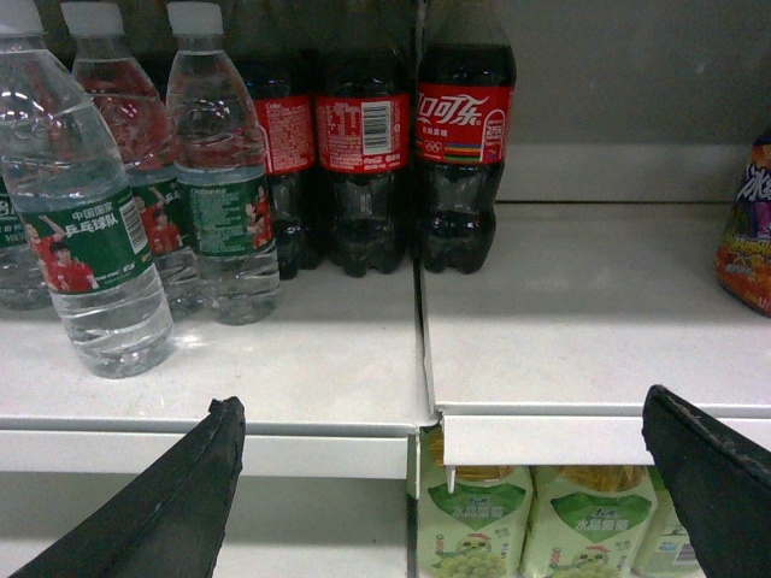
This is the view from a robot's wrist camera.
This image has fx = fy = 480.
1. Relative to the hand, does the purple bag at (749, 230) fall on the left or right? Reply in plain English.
It's right for the purple bag at (749, 230).
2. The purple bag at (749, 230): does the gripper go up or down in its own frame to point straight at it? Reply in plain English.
It's down in the gripper's frame.
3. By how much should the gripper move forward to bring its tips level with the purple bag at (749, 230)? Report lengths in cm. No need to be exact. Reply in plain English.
Around 28 cm forward.
